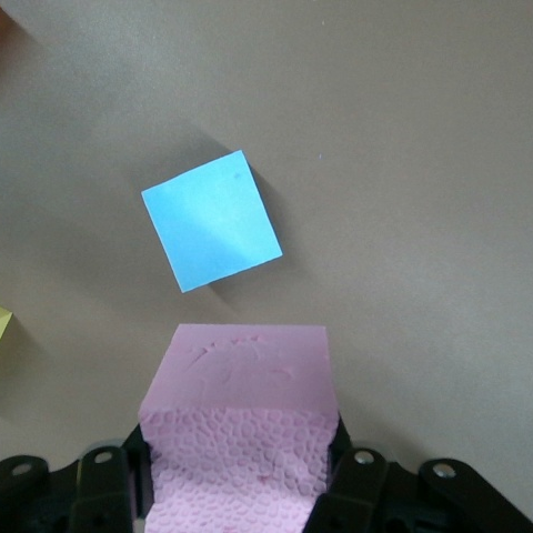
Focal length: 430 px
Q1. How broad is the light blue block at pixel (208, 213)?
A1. ~0.059 m

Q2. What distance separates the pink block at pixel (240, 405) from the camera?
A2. ~0.124 m

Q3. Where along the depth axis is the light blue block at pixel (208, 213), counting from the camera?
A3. ~0.234 m

